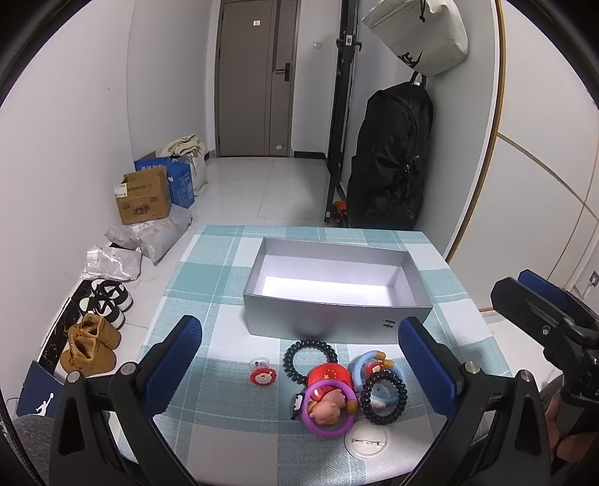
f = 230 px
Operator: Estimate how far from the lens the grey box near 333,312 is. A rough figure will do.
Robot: The range from the camera to the grey box near 333,312 is 20 cm.
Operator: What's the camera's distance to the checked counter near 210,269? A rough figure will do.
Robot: Looking through the camera, the checked counter near 210,269 is about 31 cm away.
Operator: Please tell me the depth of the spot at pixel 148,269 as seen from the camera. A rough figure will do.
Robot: The distance between the lens and the spot at pixel 148,269 is 87 cm.
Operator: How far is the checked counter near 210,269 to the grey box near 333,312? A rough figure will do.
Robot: The 3D distance between the checked counter near 210,269 and the grey box near 333,312 comes to 19 cm.
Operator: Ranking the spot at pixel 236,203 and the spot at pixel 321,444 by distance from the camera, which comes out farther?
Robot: Out of the spot at pixel 236,203 and the spot at pixel 321,444, the one further from the camera is the spot at pixel 236,203.
